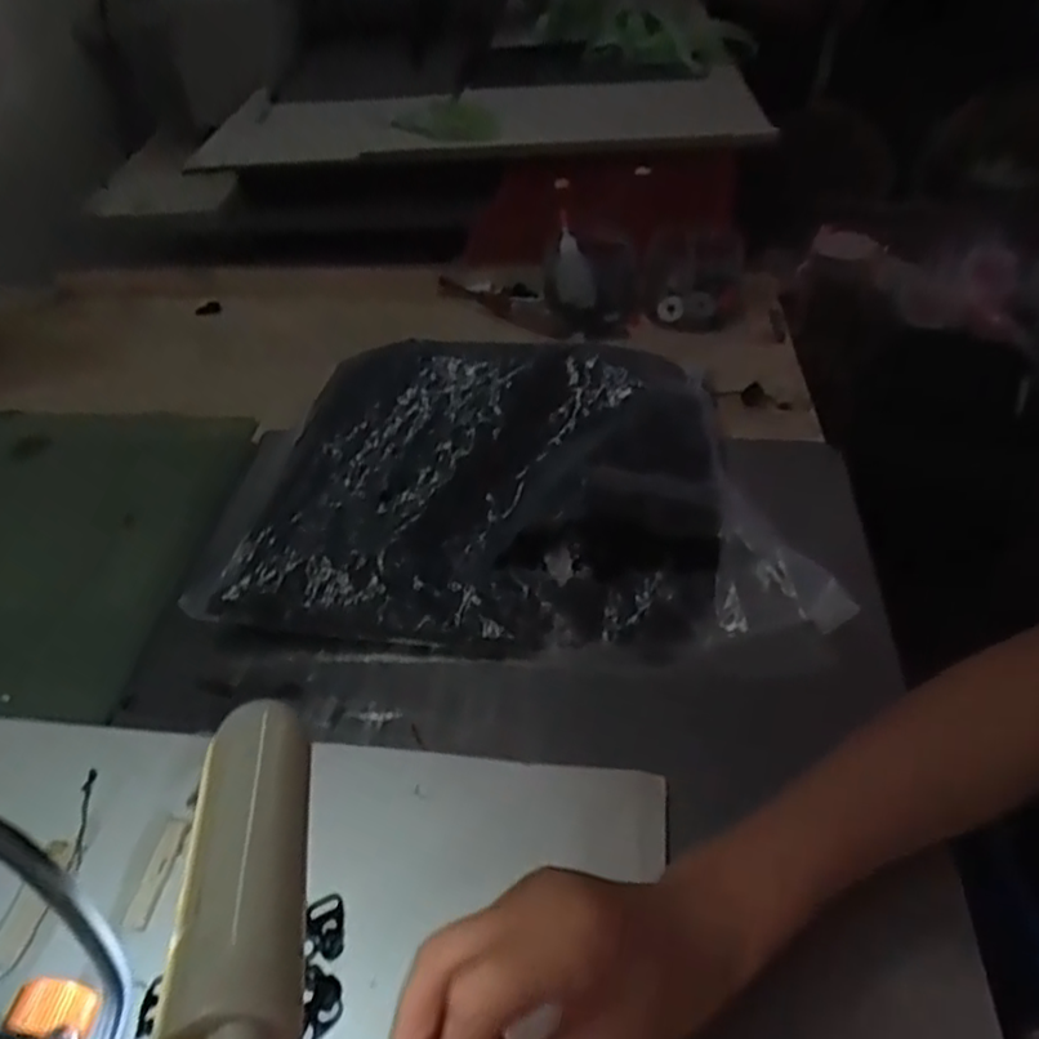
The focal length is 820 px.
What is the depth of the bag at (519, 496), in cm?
51.8
